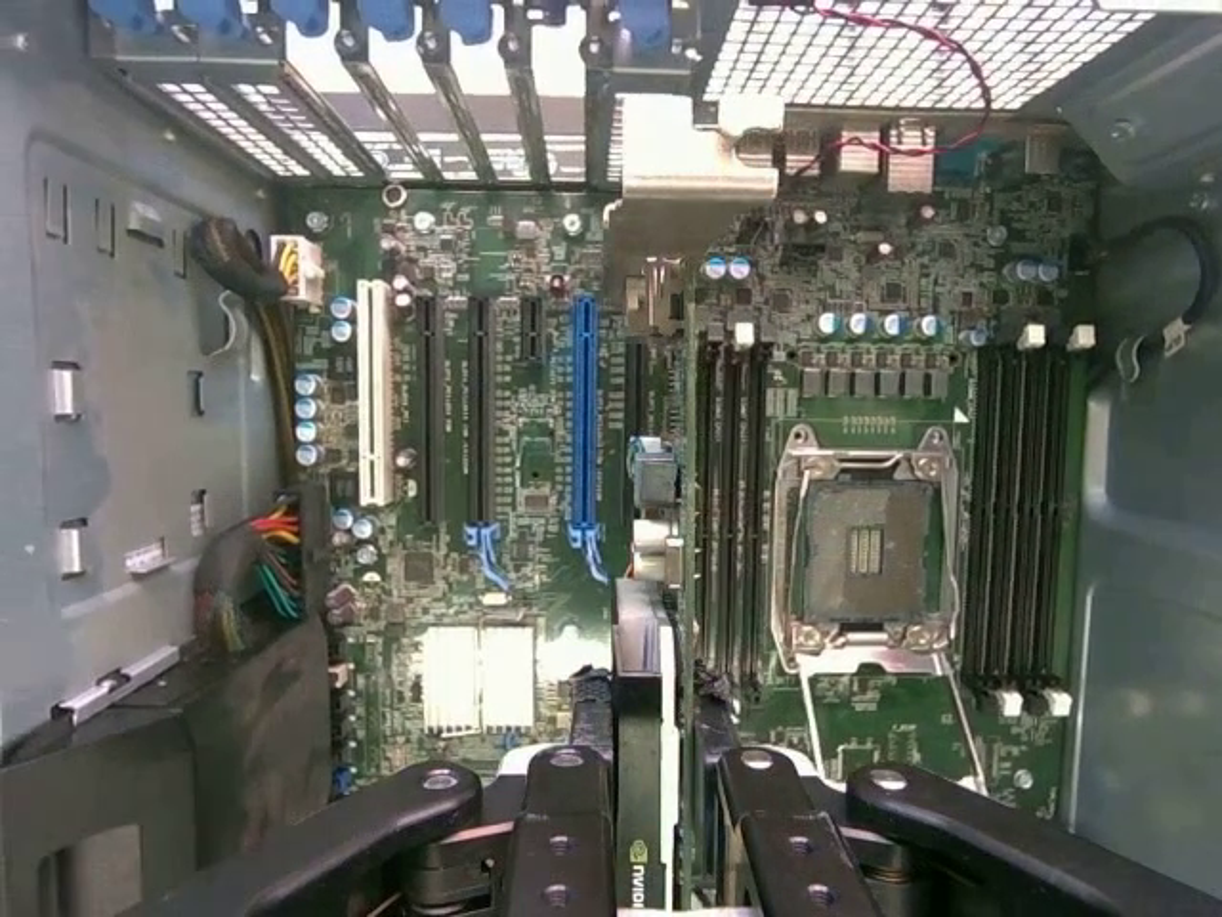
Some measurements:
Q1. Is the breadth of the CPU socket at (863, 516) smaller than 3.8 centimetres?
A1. no

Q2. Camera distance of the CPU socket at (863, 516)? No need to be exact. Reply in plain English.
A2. The CPU socket at (863, 516) sits about 31 centimetres away.

